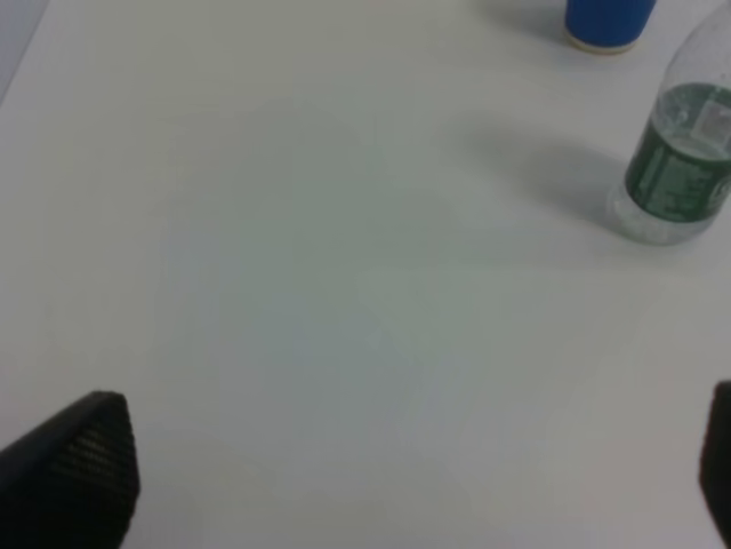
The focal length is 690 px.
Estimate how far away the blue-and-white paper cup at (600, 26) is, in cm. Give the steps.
Actual size: about 5.6 cm
Endpoints: (564, 26), (644, 26)
Size in pixels = 644 - 564 = 80 px
Distance from the camera = focal length * actual size / size in pixels = 690 * 5.6 / 80 = 48.3 cm
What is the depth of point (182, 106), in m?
0.495
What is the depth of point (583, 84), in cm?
50.5
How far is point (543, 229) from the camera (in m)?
0.419
